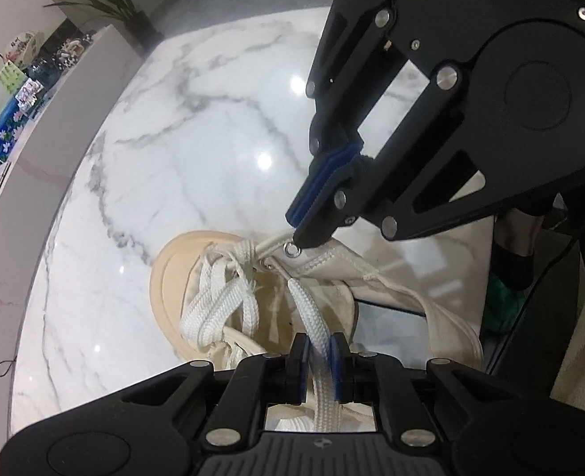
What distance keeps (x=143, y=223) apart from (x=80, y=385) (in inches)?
8.13

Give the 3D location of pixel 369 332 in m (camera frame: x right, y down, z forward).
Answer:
(0.052, 0.063, 0.212)

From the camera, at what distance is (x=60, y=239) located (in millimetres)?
413

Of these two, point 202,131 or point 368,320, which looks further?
point 202,131

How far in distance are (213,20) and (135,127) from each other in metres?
1.30

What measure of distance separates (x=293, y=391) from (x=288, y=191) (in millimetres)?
213

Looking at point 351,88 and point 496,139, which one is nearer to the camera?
point 496,139

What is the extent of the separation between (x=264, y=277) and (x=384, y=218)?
0.296 feet

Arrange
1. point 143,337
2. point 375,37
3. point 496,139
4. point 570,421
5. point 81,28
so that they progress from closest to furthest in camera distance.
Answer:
point 570,421
point 496,139
point 375,37
point 143,337
point 81,28

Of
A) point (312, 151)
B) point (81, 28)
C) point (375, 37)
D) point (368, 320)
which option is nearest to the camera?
point (375, 37)

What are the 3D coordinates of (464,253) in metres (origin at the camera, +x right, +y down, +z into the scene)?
(0.128, 0.010, 0.224)

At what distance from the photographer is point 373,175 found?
0.356 feet

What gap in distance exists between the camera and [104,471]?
0.131 feet

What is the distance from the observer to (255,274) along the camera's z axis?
17.7 centimetres

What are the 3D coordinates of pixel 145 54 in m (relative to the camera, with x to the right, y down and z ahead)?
(-0.800, -0.986, 1.454)

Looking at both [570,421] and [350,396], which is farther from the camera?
[350,396]

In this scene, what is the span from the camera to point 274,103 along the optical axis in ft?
1.15

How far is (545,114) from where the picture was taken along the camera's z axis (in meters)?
0.06

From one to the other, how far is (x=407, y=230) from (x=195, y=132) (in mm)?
343

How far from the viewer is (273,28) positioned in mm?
426

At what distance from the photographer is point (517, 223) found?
38.3 centimetres

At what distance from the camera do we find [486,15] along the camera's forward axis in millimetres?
66

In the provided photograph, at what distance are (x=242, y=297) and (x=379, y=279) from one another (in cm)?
7.3
